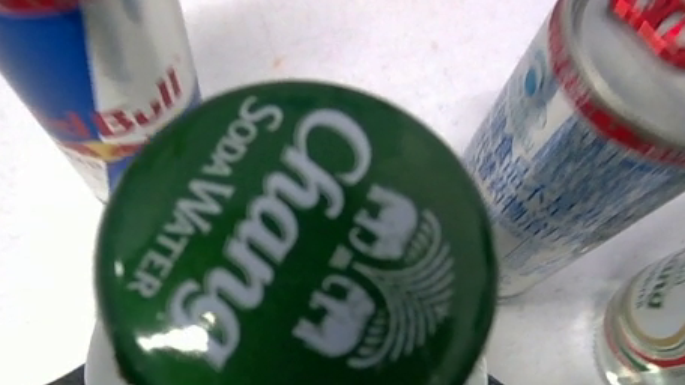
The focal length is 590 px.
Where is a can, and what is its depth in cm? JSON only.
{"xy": [657, 72], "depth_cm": 11.8}
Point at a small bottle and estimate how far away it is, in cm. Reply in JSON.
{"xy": [296, 275], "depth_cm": 6.8}
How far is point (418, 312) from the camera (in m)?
0.069
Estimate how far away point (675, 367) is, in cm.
18.6
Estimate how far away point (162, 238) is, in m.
0.071
